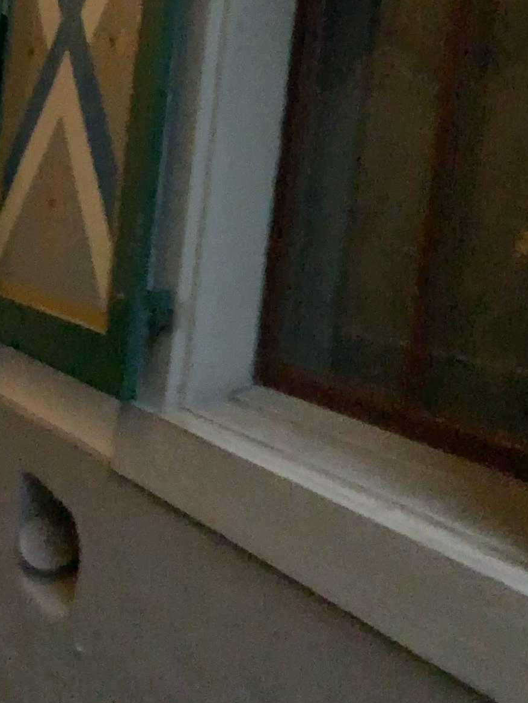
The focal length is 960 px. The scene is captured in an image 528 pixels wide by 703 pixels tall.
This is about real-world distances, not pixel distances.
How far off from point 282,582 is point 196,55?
1.03 metres

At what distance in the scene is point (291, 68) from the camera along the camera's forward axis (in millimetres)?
2084

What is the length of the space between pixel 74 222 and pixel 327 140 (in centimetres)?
62

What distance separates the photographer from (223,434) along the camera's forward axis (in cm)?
185

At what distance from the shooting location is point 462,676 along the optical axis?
1.35 meters

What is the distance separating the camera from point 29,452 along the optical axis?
2555 mm

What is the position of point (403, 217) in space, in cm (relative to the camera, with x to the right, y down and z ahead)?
(27, -25, 181)

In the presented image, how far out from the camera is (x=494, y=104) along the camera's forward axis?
1646 mm

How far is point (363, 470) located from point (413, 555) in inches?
9.9

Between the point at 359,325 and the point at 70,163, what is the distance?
81cm

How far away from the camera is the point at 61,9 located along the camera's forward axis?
2.25 meters

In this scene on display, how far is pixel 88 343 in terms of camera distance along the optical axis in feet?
7.07

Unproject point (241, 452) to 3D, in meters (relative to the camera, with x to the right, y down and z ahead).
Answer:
(-0.04, 0.18, 1.76)

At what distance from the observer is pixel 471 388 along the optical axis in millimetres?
1697

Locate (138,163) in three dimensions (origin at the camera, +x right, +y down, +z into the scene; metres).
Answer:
(-0.26, -0.39, 1.96)

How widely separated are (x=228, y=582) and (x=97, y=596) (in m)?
0.52

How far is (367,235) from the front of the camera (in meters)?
1.89
